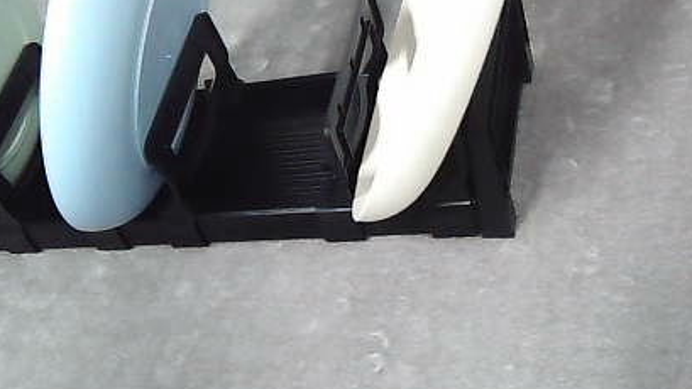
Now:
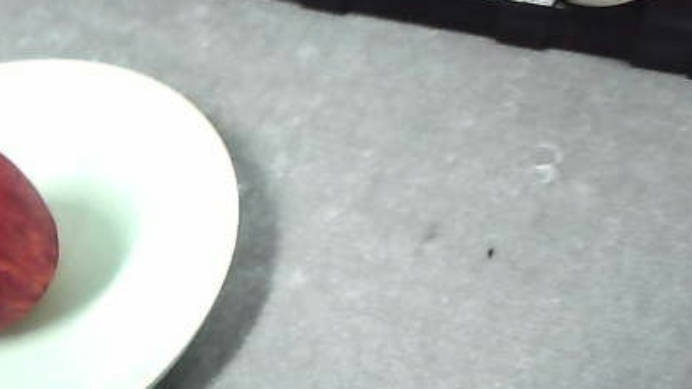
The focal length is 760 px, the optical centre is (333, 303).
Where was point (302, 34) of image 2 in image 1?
[178, 273]
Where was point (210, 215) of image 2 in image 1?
out of view
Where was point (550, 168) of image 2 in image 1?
[380, 355]
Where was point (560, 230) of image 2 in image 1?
out of view
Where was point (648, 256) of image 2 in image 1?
out of view
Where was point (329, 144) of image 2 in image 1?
[207, 375]
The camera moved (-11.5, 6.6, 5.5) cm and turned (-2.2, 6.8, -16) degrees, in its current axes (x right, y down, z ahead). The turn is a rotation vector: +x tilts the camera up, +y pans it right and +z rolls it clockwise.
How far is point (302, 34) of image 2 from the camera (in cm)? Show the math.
In image 1: (178, 273)
Lens distortion: small
Corrected for the turn = (178, 273) rotated by (2.2, -6.8, 16) degrees = (101, 187)
Shift in x = 101 - 302 = -201 px
Pixels from centre = 101 - 333 = -232 px
Depth = (focal length · move right - pixels from centre · move ahead) / shift = (760 · (-11.5) - (-232) · 5.5) / (-201) = (-8740 - (-1276)) / (-201) = -7464 / (-201) = 37.1 cm
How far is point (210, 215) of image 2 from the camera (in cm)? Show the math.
In image 1: out of view, so can't triangulate
Estimated depth ≈ 29.1 cm
